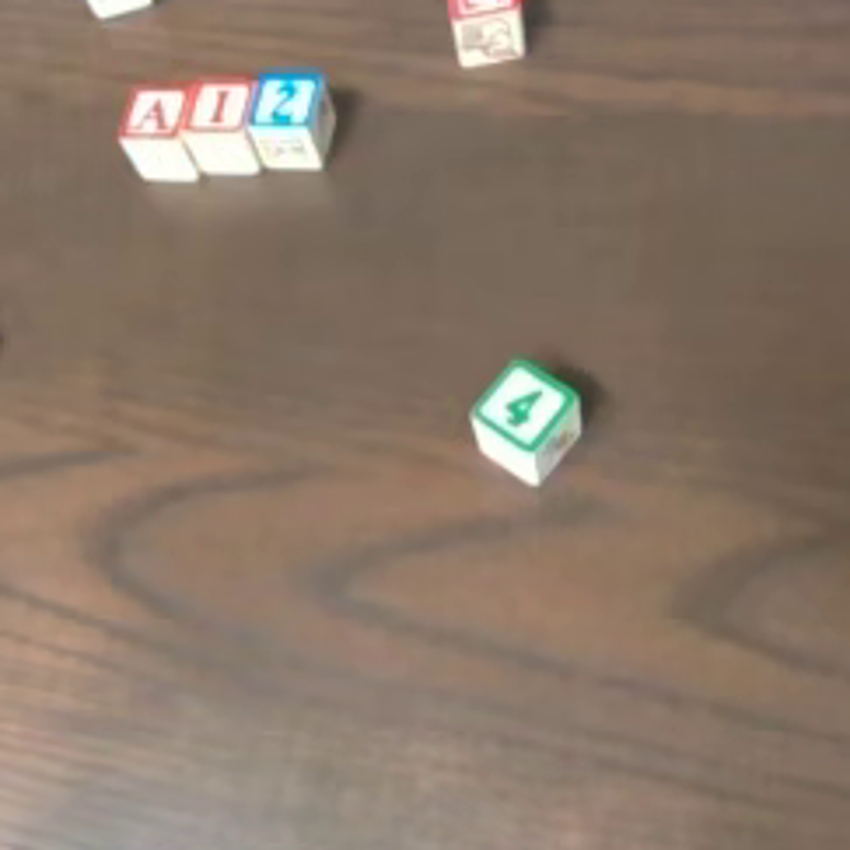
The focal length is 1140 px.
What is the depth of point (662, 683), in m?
0.39
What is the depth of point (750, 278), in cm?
44.4
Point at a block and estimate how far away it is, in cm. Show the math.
Location: (526, 418)
Endpoints: (498, 460), (559, 379)
Size in pixels = sqrt((559 - 498)^2 + (460 - 379)^2) = 101 px
Actual size: about 3.7 cm
Distance = focal length * actual size / size in pixels = 1140 * 3.7 / 101 = 41.8 cm
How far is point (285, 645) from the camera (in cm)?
43.2
